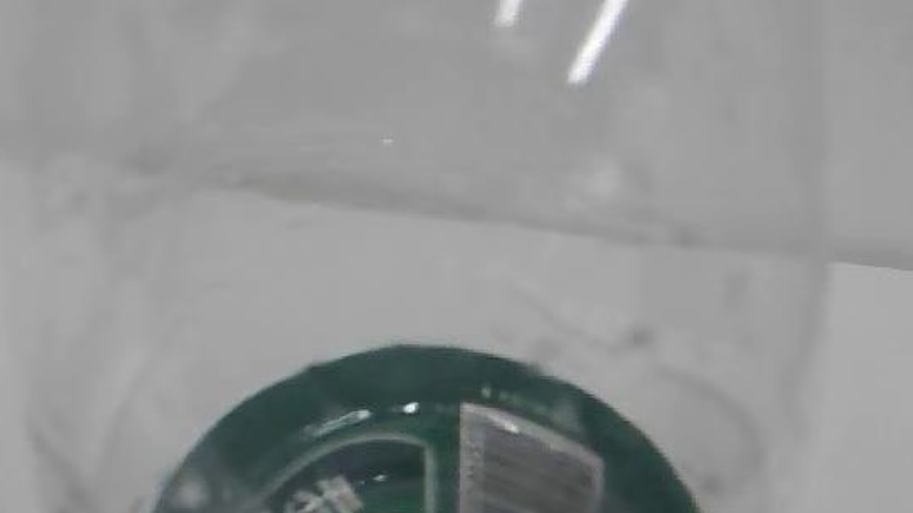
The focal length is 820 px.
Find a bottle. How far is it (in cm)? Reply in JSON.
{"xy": [417, 294], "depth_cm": 31.5}
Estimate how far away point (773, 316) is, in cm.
32.2
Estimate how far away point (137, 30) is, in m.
0.357
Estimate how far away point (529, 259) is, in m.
0.344
